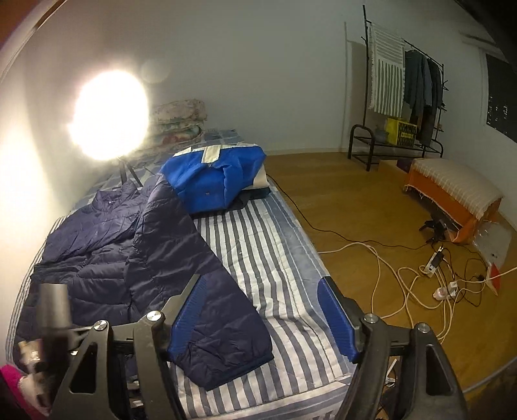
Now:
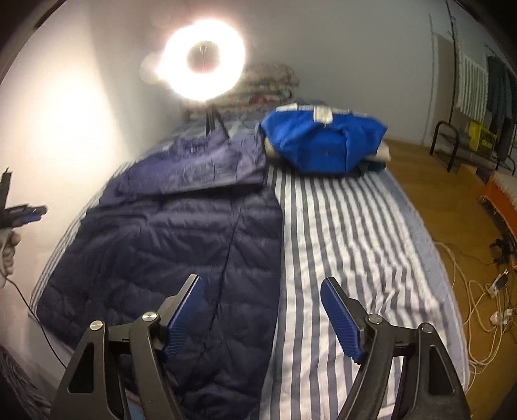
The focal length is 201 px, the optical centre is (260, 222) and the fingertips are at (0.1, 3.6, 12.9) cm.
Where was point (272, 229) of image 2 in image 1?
[162, 269]
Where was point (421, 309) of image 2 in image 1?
[290, 316]
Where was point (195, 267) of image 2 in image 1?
[113, 306]
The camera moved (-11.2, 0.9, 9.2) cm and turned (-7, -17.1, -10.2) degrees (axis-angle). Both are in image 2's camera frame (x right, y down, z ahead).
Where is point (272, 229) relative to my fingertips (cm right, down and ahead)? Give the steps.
Match in image 1: (162, 269)
Lens distortion: too large to triangulate
Depth by eye: about 32.1 cm
Right of the camera = (x - centre x) * depth / focal length = (272 - 260) * 32.1 / 201 = 1.9 cm
Down from the camera = (y - centre y) * depth / focal length = (229 - 222) * 32.1 / 201 = 1.1 cm
From the fingertips = (right, down, depth) - fingertips = (1.9, 1.1, 32.1) - (0.1, 3.6, 12.9) = (1.8, -2.5, 19.2) cm
Is that point where the fingertips would close? no
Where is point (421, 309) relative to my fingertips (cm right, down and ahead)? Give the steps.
Match in image 1: (290, 316)
Lens distortion: too large to triangulate
Depth by eye: about 19.6 cm
Right of the camera: about 23.0 cm
Down from the camera: about 12.3 cm
From the fingertips = (right, down, depth) - fingertips = (23.0, 12.3, 19.6) - (0.1, 3.6, 12.9) = (22.9, 8.7, 6.7) cm
Is that point where the fingertips would close? no
